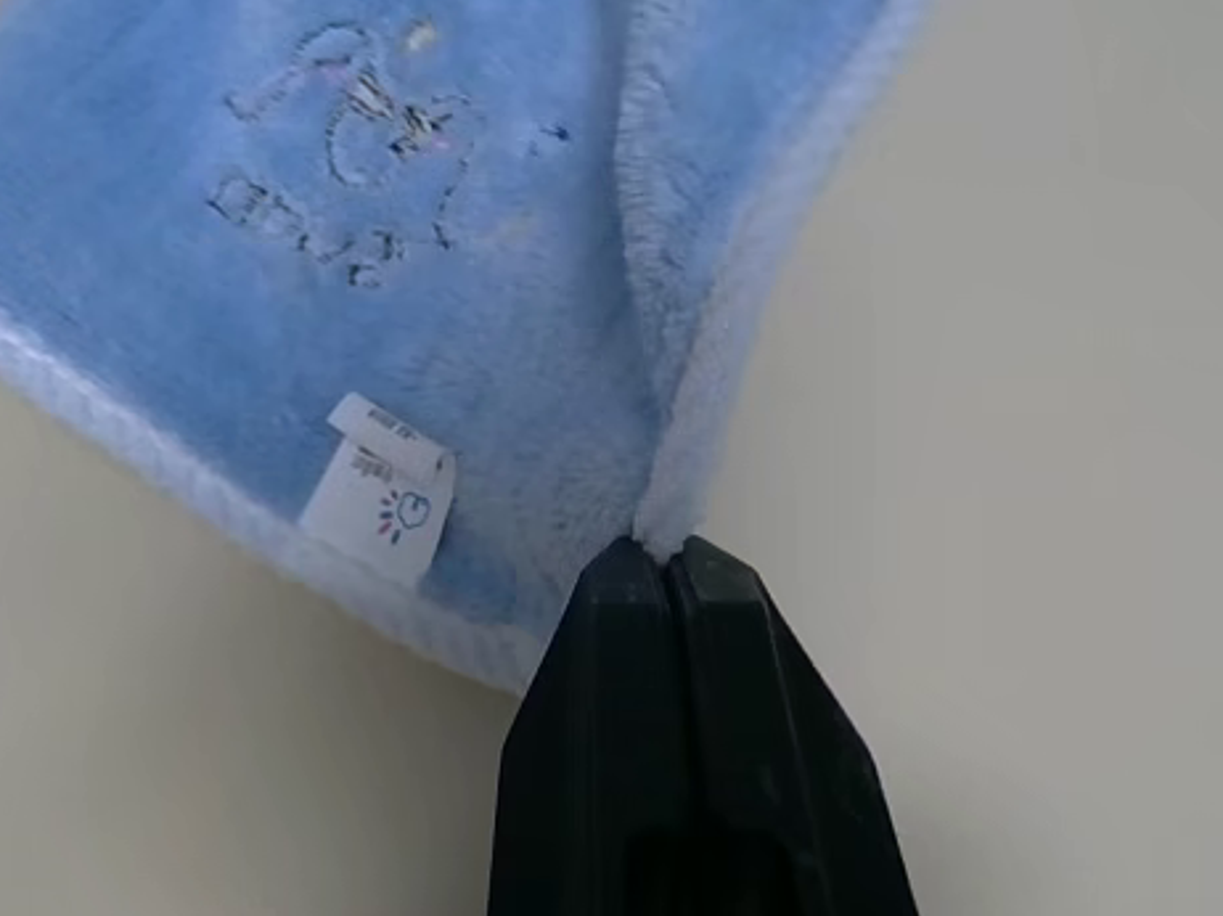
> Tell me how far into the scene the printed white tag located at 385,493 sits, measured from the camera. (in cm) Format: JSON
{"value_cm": 15.1}
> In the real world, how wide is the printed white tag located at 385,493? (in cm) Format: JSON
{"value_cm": 2.0}
